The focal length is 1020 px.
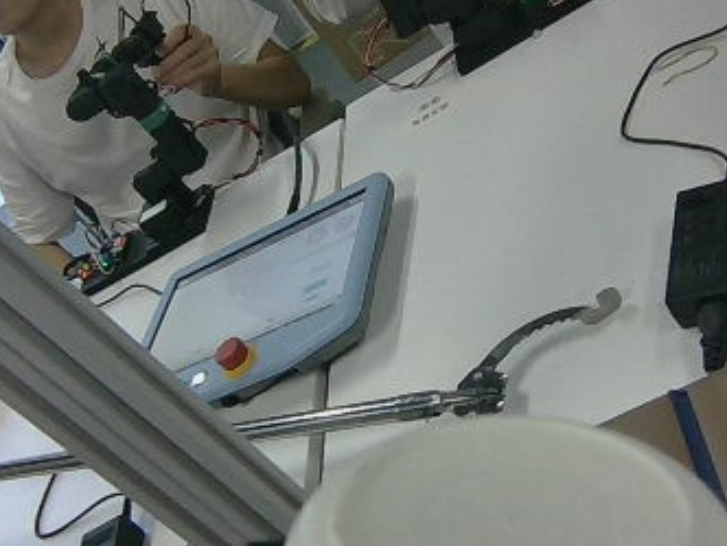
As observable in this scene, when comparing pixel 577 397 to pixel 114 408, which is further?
pixel 577 397

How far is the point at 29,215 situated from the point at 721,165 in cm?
120.6

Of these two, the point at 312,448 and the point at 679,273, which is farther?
the point at 312,448

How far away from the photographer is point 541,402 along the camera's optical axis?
0.706 metres

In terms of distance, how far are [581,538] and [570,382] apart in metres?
0.595

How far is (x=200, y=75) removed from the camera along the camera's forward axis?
136.3cm

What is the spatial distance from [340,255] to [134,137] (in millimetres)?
704

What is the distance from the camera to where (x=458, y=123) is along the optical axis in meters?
1.032

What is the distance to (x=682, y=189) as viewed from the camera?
764 mm

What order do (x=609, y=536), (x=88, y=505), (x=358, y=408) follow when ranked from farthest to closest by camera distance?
(x=88, y=505) → (x=358, y=408) → (x=609, y=536)

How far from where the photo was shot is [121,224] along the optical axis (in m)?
1.314

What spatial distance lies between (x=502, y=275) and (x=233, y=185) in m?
0.518

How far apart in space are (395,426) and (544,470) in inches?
25.25

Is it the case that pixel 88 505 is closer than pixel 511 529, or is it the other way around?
pixel 511 529

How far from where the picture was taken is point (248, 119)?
4.977ft

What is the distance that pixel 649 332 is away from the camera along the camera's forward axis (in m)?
0.690

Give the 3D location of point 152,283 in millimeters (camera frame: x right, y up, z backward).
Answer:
(-244, -12, -1202)

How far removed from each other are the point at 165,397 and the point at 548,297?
0.349 meters

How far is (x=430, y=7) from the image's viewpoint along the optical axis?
3.543 ft

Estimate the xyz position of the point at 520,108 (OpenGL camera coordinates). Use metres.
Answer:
(0.153, 0.160, -0.981)

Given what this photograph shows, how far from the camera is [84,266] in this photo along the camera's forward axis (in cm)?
131.1

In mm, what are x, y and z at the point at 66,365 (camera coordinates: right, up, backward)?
(-142, -44, -502)

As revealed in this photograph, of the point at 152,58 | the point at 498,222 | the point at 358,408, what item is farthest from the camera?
the point at 152,58
